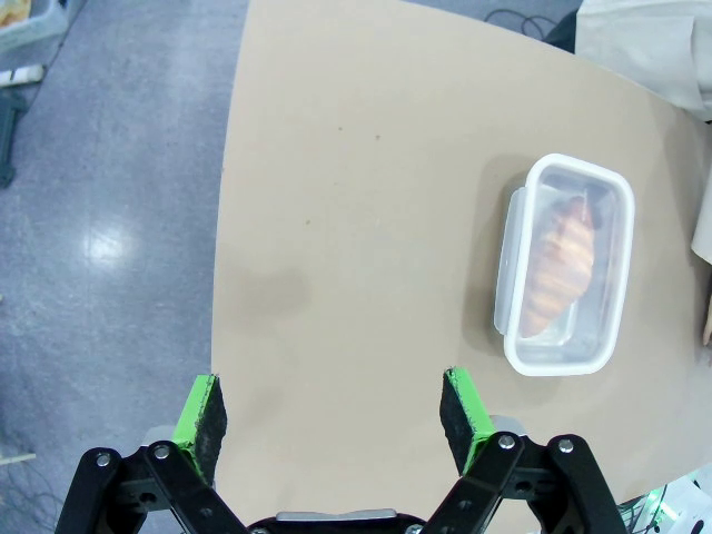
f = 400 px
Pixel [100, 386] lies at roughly 46.2 inches from the camera.
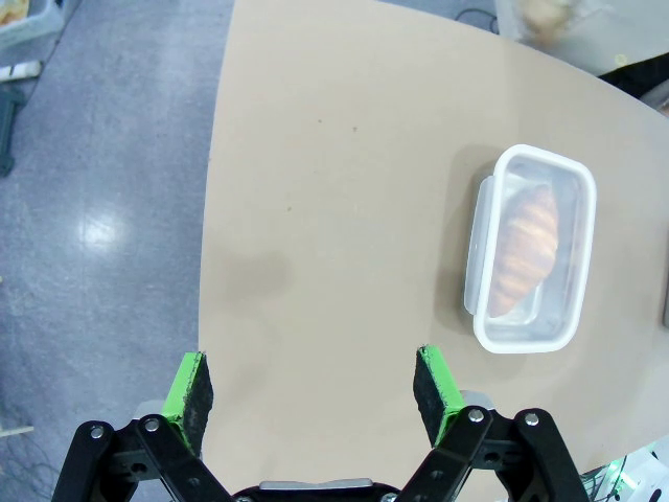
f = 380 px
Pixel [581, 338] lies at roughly 16.2 inches from the camera.
